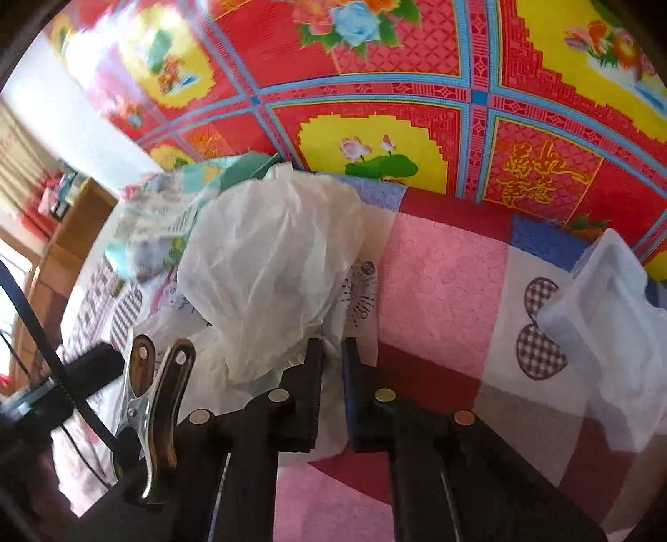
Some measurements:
line length the surface at column 284, row 437 to the surface at column 166, row 167: 40cm.
line length the surface at column 274, row 288 to the surface at column 162, row 283: 16cm.
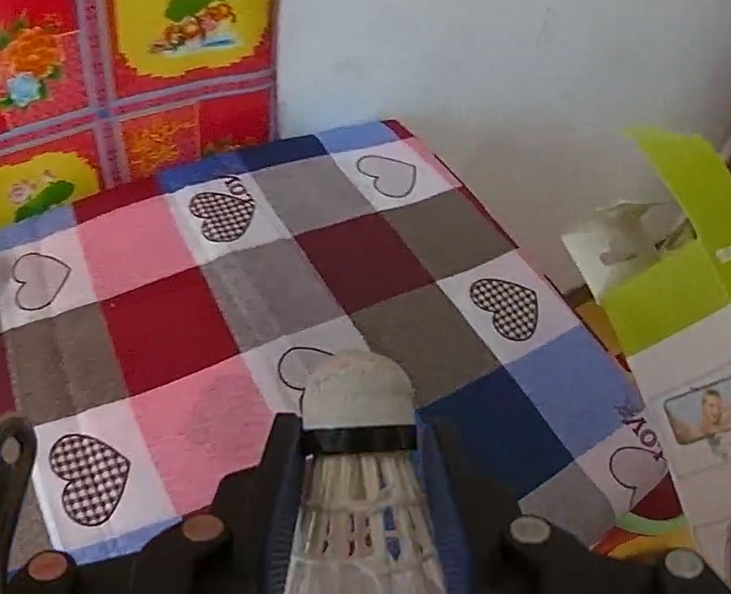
line length the surface at column 305, row 29 to the surface at column 385, row 467: 35cm.
line length the surface at column 427, row 510 to the surface at column 529, row 56: 53cm.
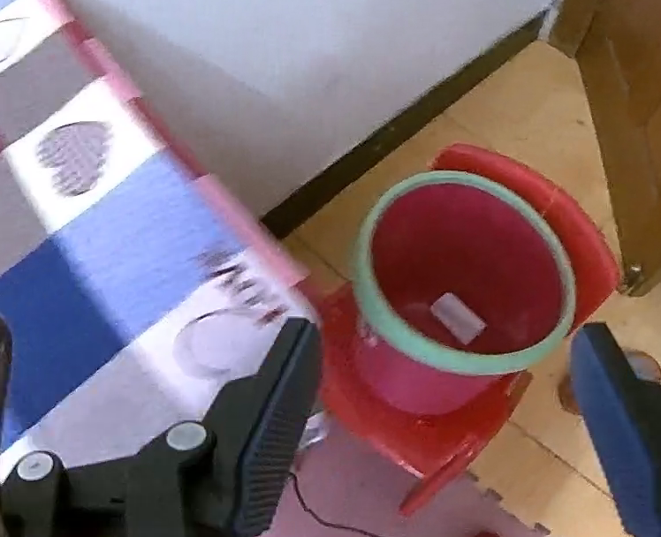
line length the surface at column 79, row 404 to the surface at column 410, row 243: 50cm.
line length the surface at column 140, row 171 to the surface at column 327, row 239: 83cm.
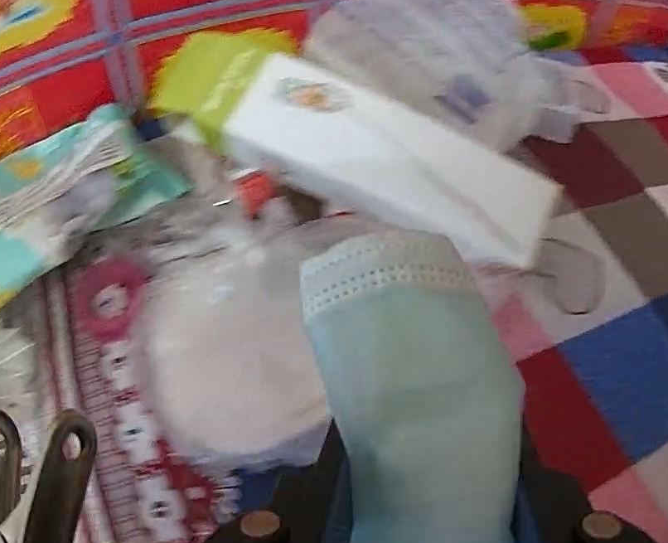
line length the surface at column 69, row 267 to the surface at column 509, row 442: 26cm.
line length the surface at column 344, row 525 to the surface at column 511, row 63: 26cm.
